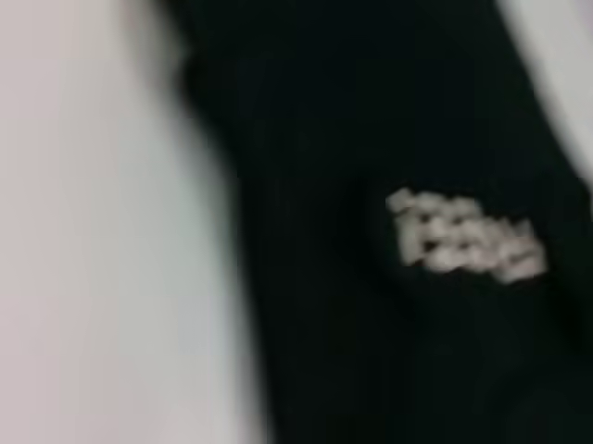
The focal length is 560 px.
The surface at (172, 137) vs the surface at (73, 182): how much deeper into the scene is the first?
1) 10.4 centimeters
2) 4.8 centimeters
3) 22.6 centimeters
4) 2.2 centimeters
2
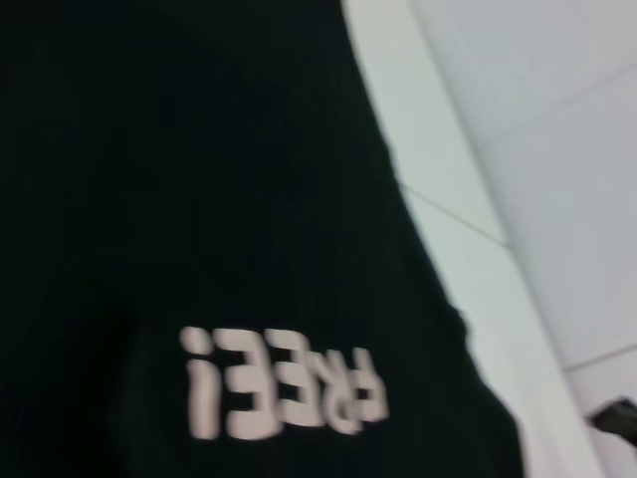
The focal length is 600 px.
The surface at (541, 291) vs the surface at (134, 120): how much deeper into the scene is the first?
1) 193.4 centimeters
2) 126.9 centimeters
3) 54.6 centimeters
4) 83.3 centimeters
3
